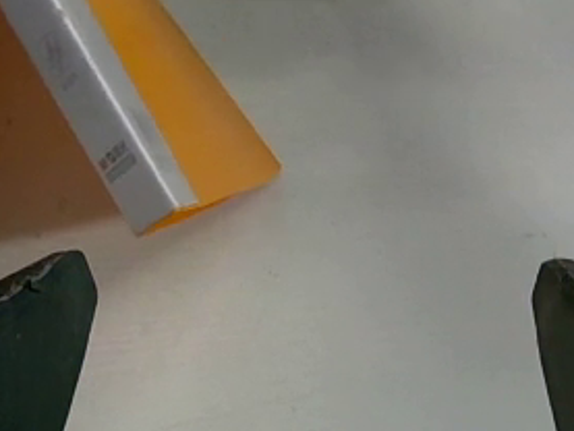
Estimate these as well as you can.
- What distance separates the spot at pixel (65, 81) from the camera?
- roughly 0.215 m
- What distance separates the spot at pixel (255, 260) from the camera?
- roughly 0.423 m
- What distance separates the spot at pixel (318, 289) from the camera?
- roughly 0.435 m
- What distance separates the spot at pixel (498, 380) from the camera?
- roughly 0.473 m
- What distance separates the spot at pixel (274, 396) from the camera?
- roughly 0.401 m
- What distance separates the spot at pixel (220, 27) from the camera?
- roughly 0.463 m
